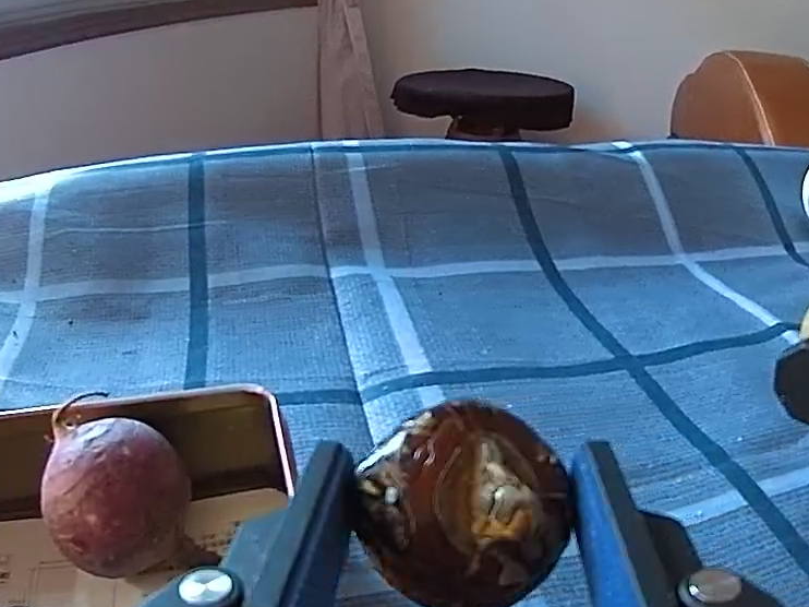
Q1. Check whether the width of the dark brown wrinkled fruit at x=470, y=506 is under 0.8 inches.
A1. no

Q2. Check which of the reddish-purple fruit at x=116, y=497 and the dark brown wrinkled fruit at x=470, y=506 is farther from the camera.
A2. the reddish-purple fruit

